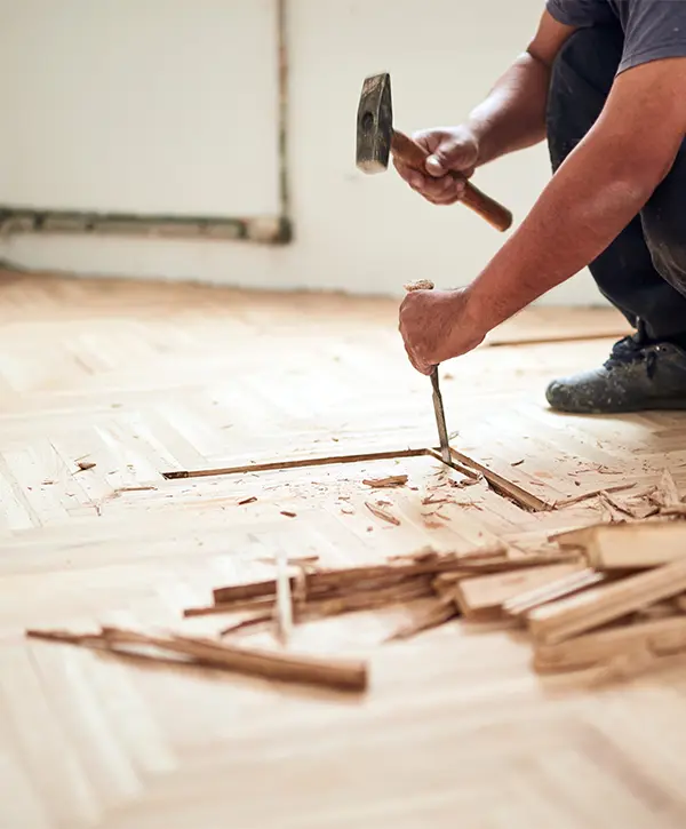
If I'm looking through this camera, how far away is the wood shaving seen at 591,495?
Answer: 2.09 m.
Tell me how far into the scene the metal chisel seen at 437,389 sits, measured from the camera.
Answer: 2.22 m.
What distance separates the hammer seen at 407,149 from the camera?
Answer: 2.22 m.
At what distance from the camera does the wood splinter seen at 223,656 appear?
Answer: 1.67 m.
Give the depth of the spot at pixel 597,201 relative to the camera.
Answer: 1.97 m.
